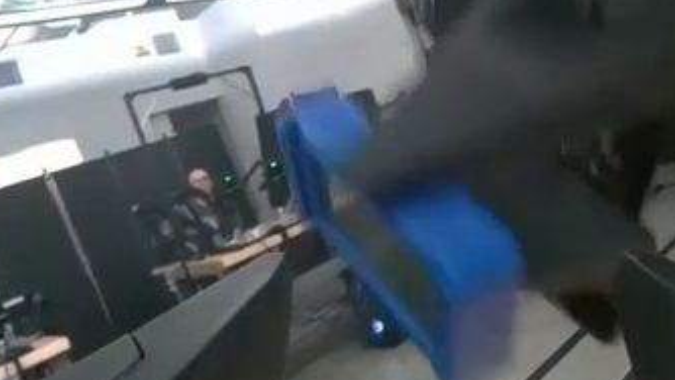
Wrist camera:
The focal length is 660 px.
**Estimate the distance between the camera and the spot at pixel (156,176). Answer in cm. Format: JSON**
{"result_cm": 397}

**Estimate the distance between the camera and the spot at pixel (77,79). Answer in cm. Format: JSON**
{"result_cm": 407}

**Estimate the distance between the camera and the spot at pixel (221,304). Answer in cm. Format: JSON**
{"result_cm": 8}

